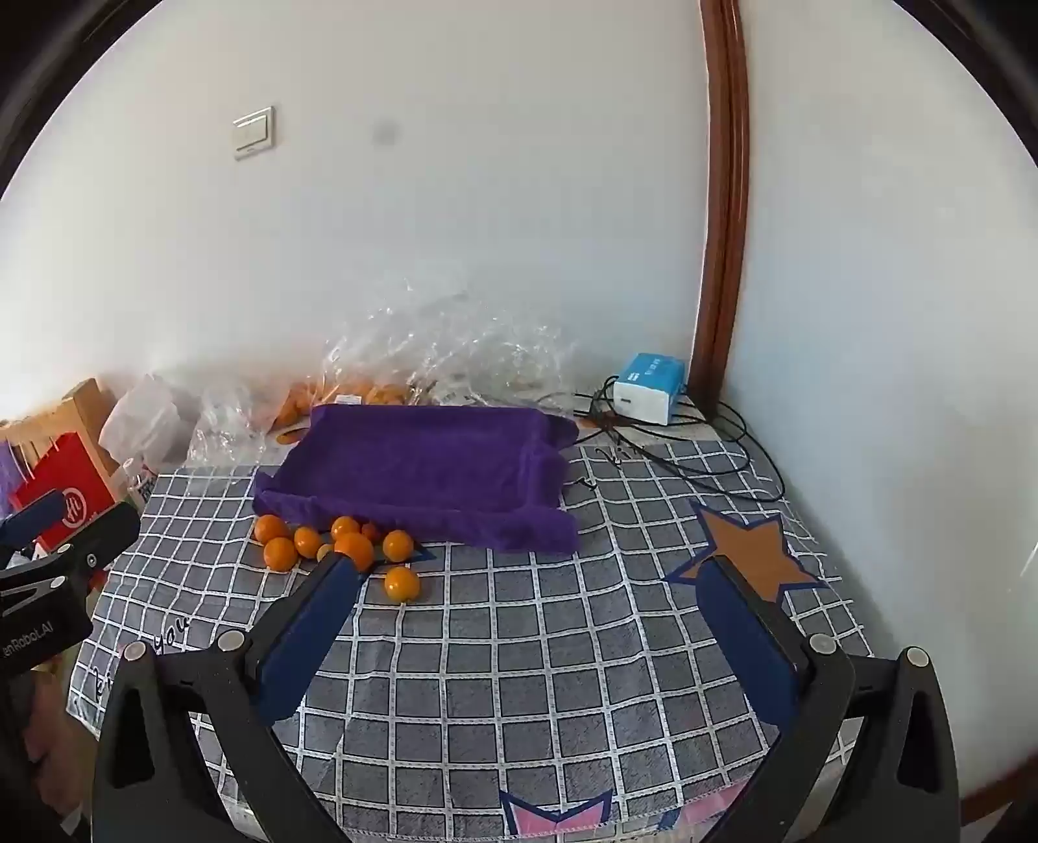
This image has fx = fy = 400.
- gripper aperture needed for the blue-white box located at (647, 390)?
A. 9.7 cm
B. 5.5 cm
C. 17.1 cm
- A.
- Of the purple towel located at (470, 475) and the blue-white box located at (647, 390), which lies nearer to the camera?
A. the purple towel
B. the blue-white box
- A.
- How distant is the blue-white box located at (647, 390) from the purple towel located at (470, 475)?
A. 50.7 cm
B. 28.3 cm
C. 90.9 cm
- B.
